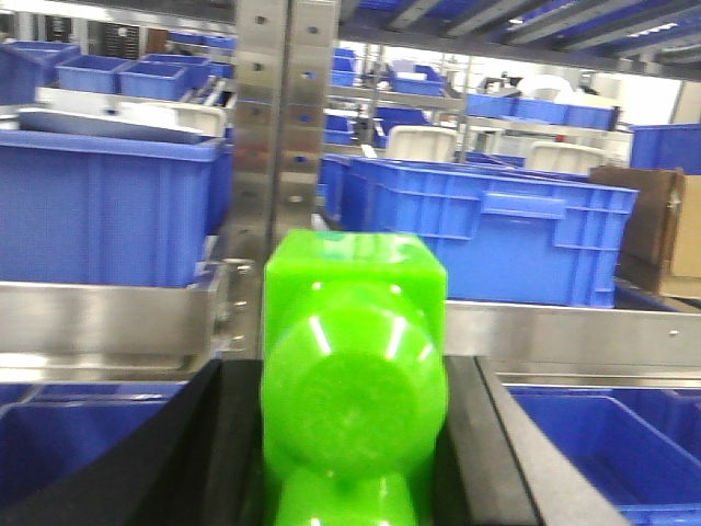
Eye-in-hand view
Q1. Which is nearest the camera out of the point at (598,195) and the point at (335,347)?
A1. The point at (335,347)

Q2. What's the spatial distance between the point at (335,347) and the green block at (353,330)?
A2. 4 millimetres

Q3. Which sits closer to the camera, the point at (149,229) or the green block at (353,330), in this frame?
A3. The green block at (353,330)

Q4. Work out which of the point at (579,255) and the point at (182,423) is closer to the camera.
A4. The point at (182,423)

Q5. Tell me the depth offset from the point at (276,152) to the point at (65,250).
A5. -99 millimetres

